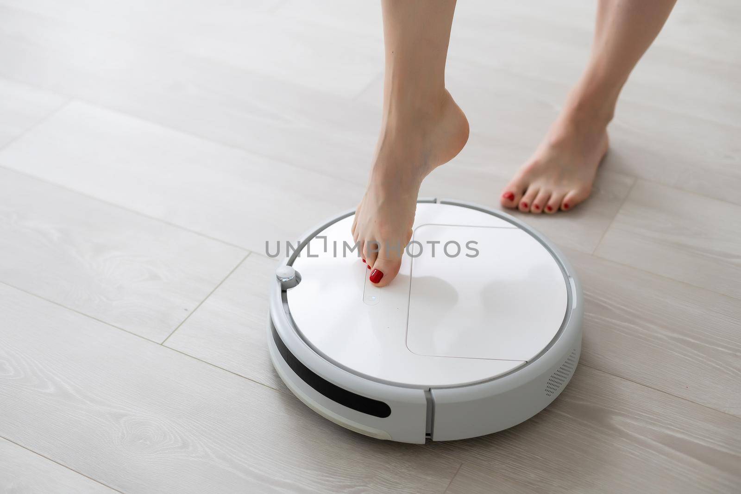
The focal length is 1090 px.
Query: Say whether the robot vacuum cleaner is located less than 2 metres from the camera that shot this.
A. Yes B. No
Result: A
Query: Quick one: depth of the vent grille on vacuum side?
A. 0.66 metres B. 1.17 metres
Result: B
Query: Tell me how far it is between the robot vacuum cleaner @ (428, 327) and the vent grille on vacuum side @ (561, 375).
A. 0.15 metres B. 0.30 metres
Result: A
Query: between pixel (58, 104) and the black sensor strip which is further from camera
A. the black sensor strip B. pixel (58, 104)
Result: B
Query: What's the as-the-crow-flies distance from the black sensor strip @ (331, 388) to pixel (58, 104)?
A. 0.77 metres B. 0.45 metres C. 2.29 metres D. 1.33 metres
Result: A
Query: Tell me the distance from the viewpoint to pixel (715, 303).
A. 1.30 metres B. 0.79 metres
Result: A
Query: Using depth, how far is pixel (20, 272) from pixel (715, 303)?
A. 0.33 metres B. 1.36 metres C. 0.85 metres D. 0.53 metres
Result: C
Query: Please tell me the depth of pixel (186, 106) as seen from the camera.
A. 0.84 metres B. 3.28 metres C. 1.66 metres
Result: C
